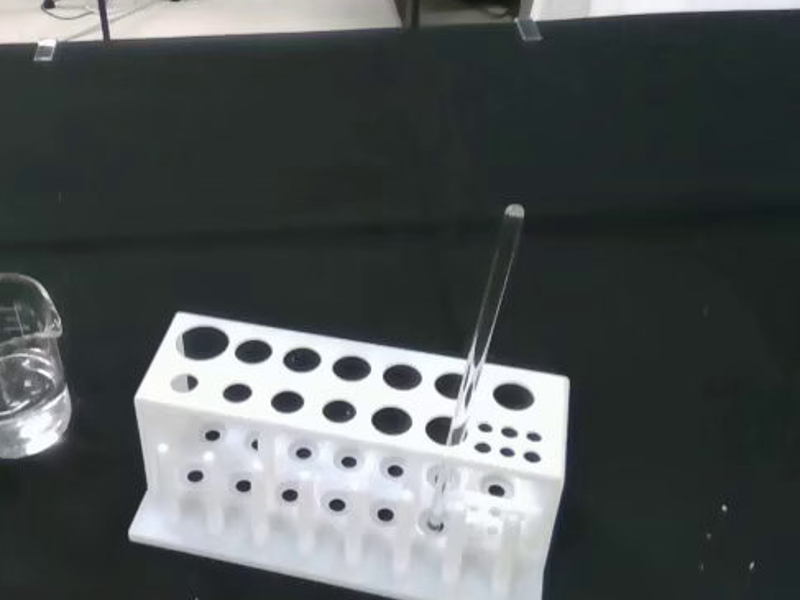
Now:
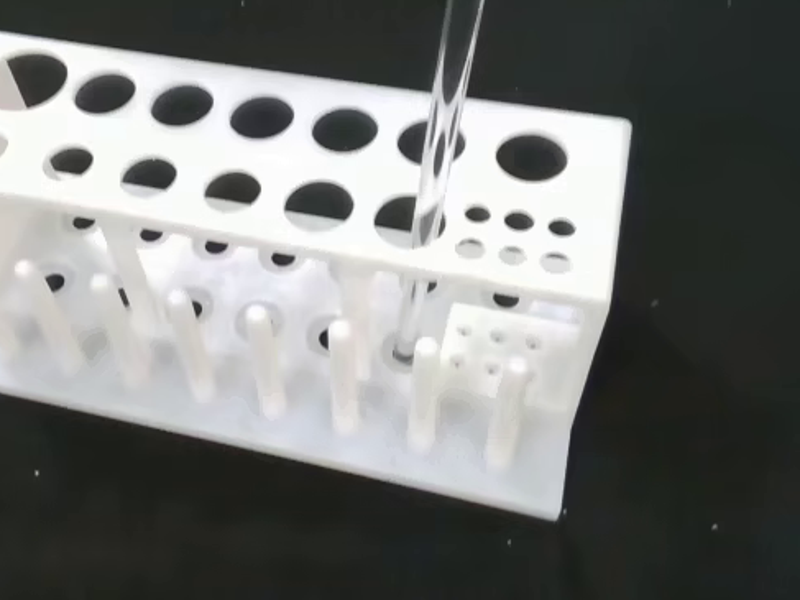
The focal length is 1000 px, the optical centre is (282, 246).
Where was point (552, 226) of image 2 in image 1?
[528, 435]
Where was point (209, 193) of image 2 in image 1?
[325, 412]
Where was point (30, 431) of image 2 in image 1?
[189, 573]
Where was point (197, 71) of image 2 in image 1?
[309, 340]
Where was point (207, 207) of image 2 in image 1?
[326, 421]
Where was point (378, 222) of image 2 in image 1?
[427, 431]
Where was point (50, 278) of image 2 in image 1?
[191, 474]
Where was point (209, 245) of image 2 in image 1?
[298, 453]
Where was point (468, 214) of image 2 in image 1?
[480, 427]
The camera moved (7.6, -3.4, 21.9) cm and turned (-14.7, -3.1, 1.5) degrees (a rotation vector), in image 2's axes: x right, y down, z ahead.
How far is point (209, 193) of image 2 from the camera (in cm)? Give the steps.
Same point in image 1: (325, 412)
Lens distortion: small
Corrected for the turn = (325, 412) rotated by (14.7, 3.1, -1.5) degrees = (380, 152)
Shift in x = 380 - 209 = 171 px
Pixels from centre = 380 - 282 = 98 px
Depth = (focal length * move right - pixels from centre * move ahead) / shift = (1000 * 7.6 - 98 * 21.9) / 171 = (7600 - 2146.2) / 171 = 5453.8 / 171 = 31.9 cm
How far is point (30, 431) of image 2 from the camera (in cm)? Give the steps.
Same point in image 1: (189, 573)
Lens distortion: small
Corrected for the turn = (189, 573) rotated by (14.7, 3.1, -1.5) degrees = (252, 306)
Shift in x = 252 - 30 = 222 px
Pixels from centre = 252 - 282 = -30 px
Depth = (focal length * move right - pixels from centre * move ahead) / shift = (1000 * 7.6 - (-30) * 21.9) / 222 = (7600 - (-657)) / 222 = 8257 / 222 = 37.2 cm
